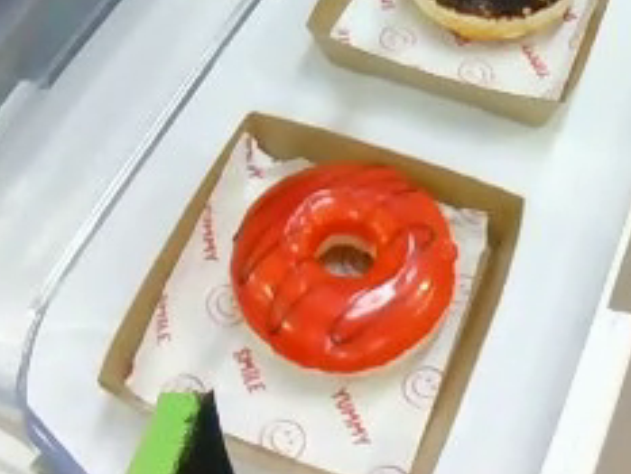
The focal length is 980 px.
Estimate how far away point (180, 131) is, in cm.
46.2
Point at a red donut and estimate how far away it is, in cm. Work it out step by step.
Pixel: (329, 320)
Endpoints: (268, 343), (421, 190)
Apparent span = sqrt((421 - 268)^2 + (343 - 190)^2) = 216 px
Real span ≈ 8.8 cm
Distance = focal length * real span / apparent span = 980 * 8.8 / 216 = 39.9 cm
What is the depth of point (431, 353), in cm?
39.6
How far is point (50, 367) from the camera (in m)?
0.38
